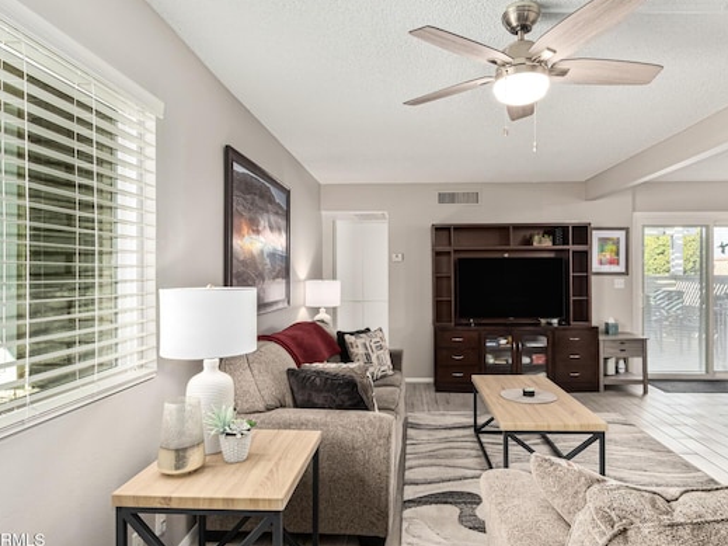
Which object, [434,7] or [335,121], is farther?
[335,121]

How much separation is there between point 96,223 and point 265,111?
1.86 metres

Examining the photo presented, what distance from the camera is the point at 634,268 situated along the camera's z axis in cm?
586

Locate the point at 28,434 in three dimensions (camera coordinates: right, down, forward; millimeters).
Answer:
(-945, 455, 1462)

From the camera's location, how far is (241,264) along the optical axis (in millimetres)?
3194

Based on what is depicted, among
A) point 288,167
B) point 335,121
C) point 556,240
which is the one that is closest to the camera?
point 335,121

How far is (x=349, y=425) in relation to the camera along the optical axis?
2.41 meters

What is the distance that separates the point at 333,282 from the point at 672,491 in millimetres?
4227

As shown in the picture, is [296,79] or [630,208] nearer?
[296,79]

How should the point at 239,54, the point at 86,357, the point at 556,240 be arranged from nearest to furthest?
the point at 86,357
the point at 239,54
the point at 556,240

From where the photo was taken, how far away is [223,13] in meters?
2.12

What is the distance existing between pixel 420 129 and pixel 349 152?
92 centimetres

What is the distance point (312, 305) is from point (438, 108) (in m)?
2.43

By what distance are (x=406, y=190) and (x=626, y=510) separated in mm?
5403

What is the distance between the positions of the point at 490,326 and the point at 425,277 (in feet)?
3.29

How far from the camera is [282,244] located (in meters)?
4.18

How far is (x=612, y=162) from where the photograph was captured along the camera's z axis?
4821 mm

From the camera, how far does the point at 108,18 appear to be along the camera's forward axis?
1.83 meters

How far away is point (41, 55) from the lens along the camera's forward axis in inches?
60.1

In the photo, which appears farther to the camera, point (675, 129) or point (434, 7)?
point (675, 129)

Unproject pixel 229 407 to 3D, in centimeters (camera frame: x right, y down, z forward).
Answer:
(-52, 52, 195)

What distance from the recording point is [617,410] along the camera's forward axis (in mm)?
4687

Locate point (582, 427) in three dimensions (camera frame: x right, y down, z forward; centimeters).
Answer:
(125, 88, 274)
